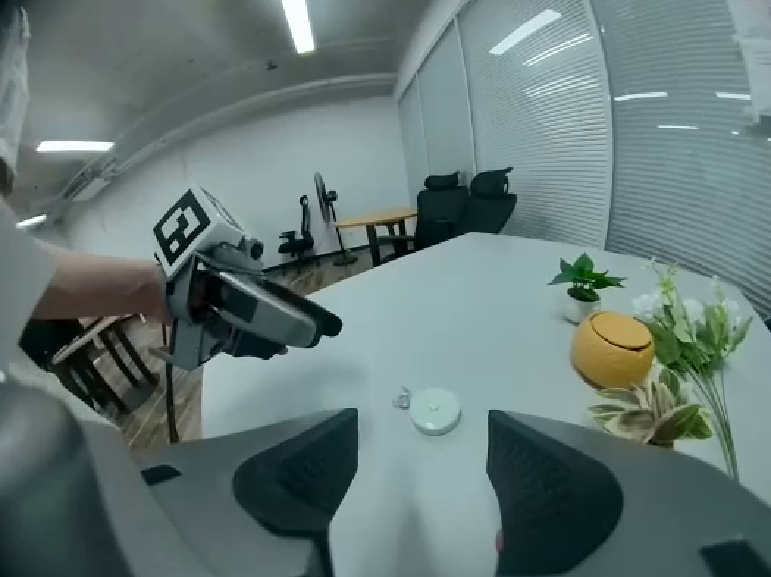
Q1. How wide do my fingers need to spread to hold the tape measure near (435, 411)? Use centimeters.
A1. I'd put it at 4.9 cm.

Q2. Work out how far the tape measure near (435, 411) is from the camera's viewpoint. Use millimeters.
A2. The depth is 212 mm.

